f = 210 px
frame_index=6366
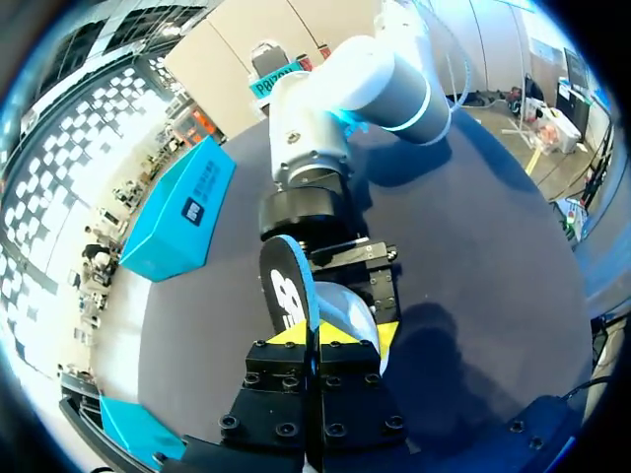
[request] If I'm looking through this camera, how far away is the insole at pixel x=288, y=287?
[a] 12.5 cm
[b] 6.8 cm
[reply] a
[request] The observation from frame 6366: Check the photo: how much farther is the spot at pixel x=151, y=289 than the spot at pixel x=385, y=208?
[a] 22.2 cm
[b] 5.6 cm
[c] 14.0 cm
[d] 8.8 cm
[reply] a
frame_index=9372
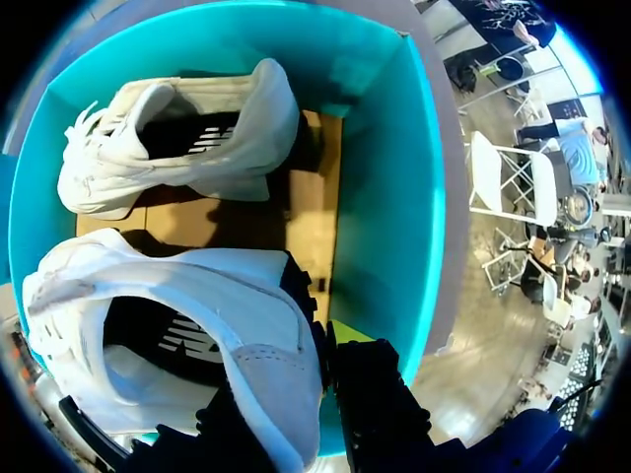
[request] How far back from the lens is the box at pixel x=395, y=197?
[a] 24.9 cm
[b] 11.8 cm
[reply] b
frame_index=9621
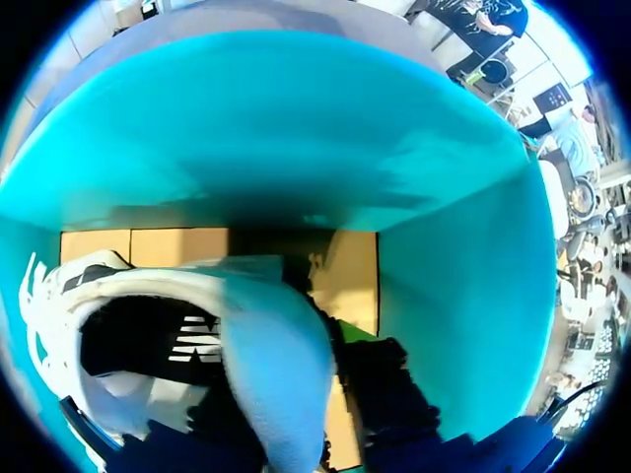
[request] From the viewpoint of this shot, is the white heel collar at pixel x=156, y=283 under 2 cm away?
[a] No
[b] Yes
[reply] a
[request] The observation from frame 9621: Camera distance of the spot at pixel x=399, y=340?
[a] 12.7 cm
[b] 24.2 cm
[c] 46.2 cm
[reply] a
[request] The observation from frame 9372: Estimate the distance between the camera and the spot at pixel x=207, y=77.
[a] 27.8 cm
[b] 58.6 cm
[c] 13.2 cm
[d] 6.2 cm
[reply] c
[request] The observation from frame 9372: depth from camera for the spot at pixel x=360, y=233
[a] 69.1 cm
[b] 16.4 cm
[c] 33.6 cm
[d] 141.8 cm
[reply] b
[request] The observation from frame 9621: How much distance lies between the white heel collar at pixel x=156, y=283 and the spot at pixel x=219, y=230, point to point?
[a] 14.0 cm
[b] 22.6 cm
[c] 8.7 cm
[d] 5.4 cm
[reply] c
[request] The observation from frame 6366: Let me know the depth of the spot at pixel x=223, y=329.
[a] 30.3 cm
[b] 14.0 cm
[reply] a
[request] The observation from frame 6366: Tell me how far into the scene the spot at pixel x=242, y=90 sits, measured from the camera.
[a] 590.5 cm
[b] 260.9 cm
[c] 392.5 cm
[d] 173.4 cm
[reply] d
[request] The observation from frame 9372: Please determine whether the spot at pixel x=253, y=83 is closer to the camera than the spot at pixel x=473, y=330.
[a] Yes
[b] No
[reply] a
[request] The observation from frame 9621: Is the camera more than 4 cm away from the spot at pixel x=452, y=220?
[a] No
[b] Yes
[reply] b
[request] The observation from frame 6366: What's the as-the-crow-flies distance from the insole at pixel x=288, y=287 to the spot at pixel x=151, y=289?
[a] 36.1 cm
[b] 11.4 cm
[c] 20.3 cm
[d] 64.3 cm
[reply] d
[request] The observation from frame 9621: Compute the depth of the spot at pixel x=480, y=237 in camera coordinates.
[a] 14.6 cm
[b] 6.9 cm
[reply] b
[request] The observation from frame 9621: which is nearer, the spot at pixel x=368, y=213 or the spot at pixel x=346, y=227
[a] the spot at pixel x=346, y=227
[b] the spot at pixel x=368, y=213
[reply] b
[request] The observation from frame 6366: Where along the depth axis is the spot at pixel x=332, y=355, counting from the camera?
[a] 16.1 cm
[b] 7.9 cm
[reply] b
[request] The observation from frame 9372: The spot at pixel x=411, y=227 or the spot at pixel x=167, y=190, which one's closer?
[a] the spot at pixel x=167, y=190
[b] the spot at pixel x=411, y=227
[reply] b
